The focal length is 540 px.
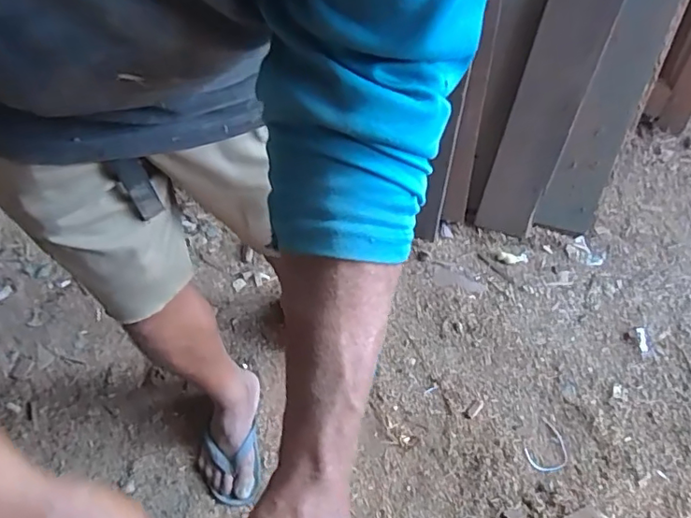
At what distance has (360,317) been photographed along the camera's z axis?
30.2cm

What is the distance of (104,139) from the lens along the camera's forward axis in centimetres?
49.6

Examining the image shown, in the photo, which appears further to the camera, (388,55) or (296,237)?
(296,237)

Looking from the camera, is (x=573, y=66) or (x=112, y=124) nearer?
(x=112, y=124)

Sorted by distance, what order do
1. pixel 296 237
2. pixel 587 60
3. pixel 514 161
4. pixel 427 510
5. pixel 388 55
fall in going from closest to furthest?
pixel 388 55
pixel 296 237
pixel 427 510
pixel 587 60
pixel 514 161

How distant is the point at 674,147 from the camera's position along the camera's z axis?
1.33m

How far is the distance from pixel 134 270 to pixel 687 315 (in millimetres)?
1108

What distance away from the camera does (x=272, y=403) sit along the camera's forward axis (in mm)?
1066

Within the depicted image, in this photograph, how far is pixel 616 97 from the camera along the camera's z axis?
1.09m

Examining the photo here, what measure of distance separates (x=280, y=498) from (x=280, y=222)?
0.15 m

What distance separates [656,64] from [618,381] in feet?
2.04

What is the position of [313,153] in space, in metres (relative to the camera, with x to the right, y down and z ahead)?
(-0.015, -0.053, 0.298)

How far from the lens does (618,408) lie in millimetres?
1013

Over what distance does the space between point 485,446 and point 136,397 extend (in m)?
0.69

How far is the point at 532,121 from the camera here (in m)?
1.16

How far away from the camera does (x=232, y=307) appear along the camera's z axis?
1186mm

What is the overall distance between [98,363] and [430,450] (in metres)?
0.69

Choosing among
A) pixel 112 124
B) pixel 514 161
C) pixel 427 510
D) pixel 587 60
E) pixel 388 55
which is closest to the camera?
pixel 388 55

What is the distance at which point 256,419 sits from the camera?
40.66 inches

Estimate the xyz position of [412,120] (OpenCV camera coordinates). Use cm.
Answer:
(3.6, -7.0, 29.0)

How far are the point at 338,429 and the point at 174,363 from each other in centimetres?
56.6

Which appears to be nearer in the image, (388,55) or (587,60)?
(388,55)

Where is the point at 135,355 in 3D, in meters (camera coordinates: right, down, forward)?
(-0.425, 0.205, 1.130)
